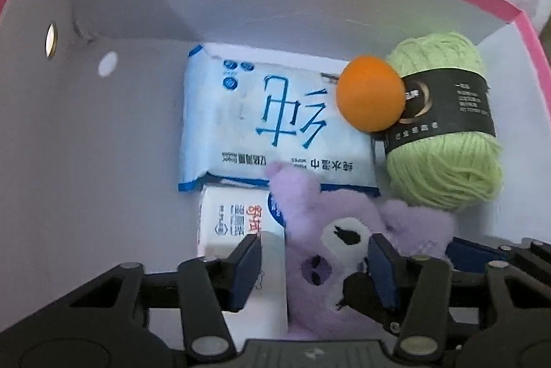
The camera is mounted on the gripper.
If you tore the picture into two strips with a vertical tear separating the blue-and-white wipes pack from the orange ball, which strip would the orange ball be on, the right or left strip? right
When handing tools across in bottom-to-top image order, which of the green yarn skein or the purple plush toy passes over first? the purple plush toy
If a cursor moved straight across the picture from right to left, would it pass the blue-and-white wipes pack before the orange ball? no
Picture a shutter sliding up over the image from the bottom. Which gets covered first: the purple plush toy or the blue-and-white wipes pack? the purple plush toy
